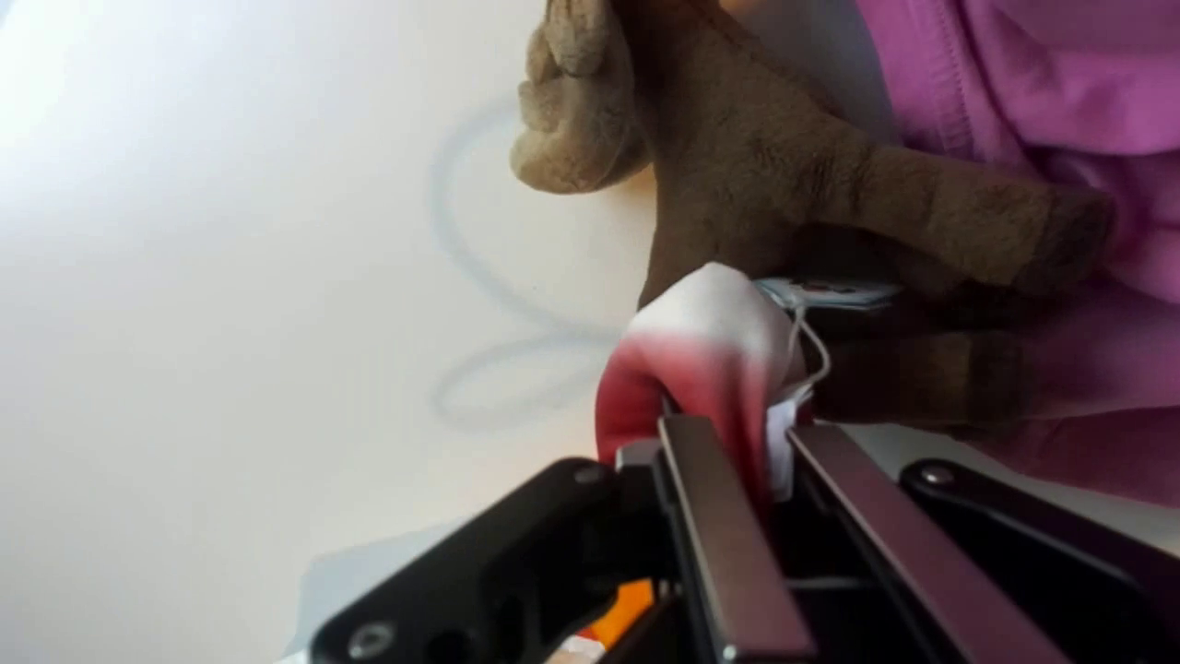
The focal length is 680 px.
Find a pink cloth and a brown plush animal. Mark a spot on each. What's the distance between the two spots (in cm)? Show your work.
Pink cloth: at (1034, 81), depth ≈ 18.4 cm
Brown plush animal: at (657, 86), depth ≈ 20.7 cm
Offset in the image plane ≈ 10.1 cm
Depth offset = 20.7 − 18.4 = 2.3 cm
Distance = √(offset in the image plane² + depth offset²) = √(10.1² + 2.3²) = 10.4 cm
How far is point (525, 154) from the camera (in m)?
0.220
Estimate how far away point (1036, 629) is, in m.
0.075
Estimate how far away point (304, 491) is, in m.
0.355
